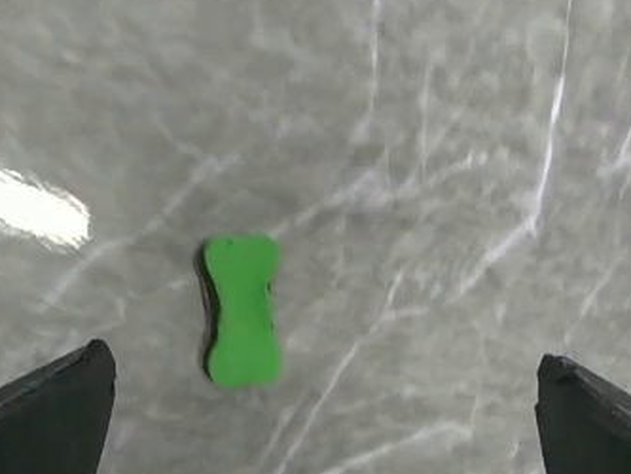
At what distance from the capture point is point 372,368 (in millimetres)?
403

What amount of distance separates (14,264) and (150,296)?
6.3cm

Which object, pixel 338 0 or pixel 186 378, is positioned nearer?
pixel 186 378

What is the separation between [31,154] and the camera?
34.6cm

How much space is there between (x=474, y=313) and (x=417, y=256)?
5.0 cm

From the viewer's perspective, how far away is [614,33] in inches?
18.69

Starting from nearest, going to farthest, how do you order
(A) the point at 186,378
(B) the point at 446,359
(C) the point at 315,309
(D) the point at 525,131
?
(A) the point at 186,378
(C) the point at 315,309
(B) the point at 446,359
(D) the point at 525,131

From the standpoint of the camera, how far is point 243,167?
1.253 ft

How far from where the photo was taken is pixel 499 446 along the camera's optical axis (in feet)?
1.413

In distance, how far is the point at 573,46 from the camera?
462mm

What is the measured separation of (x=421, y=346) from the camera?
414mm

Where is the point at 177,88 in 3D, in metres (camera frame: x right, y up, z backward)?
(-0.067, 0.073, -0.372)

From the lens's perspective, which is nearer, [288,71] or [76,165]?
[76,165]

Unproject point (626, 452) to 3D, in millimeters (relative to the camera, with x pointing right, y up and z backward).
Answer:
(42, -29, -97)

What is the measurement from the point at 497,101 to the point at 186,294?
0.705 feet

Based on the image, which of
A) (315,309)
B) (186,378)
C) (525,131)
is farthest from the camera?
(525,131)

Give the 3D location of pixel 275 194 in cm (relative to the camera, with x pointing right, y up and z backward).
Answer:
(-2.0, 2.2, -38.8)

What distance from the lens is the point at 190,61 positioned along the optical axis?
1.230 ft

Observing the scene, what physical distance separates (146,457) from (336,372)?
10.6cm

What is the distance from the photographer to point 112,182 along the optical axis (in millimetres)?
359

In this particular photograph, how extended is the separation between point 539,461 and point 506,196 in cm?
16.3

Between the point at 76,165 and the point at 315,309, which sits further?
the point at 315,309

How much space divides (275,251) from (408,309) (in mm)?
91
